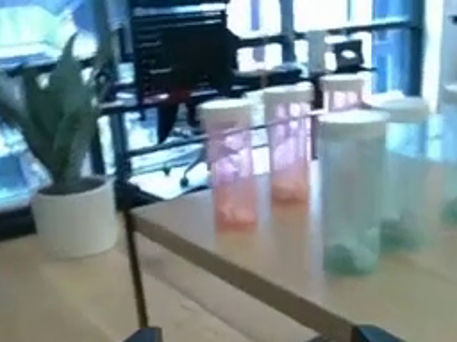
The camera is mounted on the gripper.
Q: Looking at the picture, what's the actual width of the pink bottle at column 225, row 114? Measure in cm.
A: To grasp the pink bottle at column 225, row 114, the gripper must open about 2.2 centimeters.
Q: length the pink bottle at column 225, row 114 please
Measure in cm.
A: The span of the pink bottle at column 225, row 114 along its longest direction is 6.3 centimeters.
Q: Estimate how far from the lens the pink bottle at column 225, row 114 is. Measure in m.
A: Seen from the camera, the pink bottle at column 225, row 114 lies at a depth of 0.269 meters.
